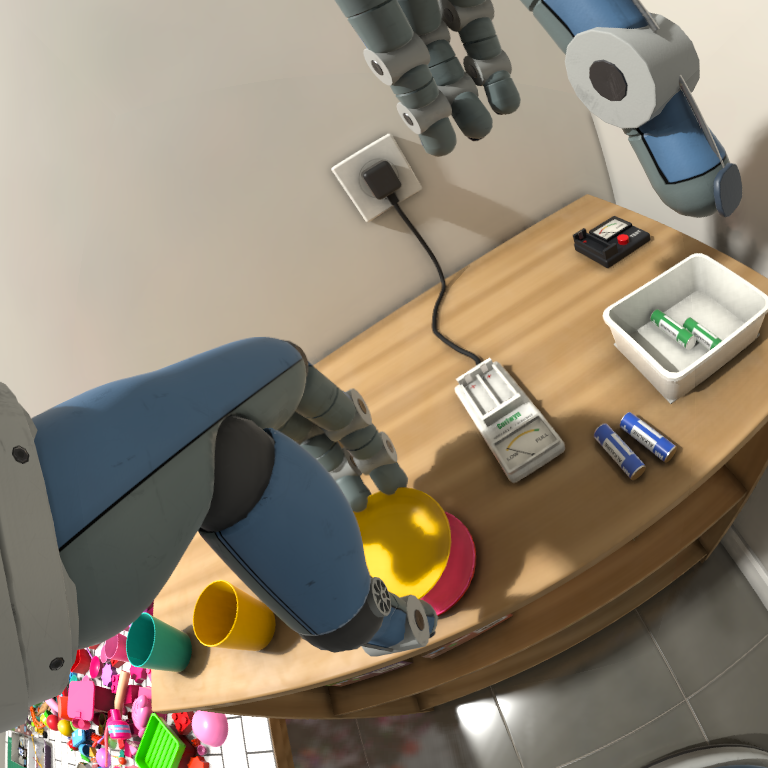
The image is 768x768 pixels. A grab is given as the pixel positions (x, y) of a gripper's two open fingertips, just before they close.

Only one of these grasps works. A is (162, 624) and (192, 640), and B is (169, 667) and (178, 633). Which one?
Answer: A

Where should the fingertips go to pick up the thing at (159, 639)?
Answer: [[167, 680], [179, 620]]

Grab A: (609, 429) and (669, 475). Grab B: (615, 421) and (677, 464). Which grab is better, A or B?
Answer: B

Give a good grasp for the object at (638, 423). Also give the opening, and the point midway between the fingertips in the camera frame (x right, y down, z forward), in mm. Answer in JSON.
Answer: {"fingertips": [[617, 418], [679, 462]], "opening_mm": 64, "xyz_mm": [199, 42, 251]}

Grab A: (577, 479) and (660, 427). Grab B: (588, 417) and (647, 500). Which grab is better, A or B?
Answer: B

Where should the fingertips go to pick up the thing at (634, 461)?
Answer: [[598, 418], [641, 495]]

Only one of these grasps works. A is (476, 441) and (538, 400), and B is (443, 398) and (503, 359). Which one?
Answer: A

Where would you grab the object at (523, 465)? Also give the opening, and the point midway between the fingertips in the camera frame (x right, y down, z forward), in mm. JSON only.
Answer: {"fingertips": [[469, 439], [540, 394]], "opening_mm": 74, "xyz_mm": [106, 29, 334]}

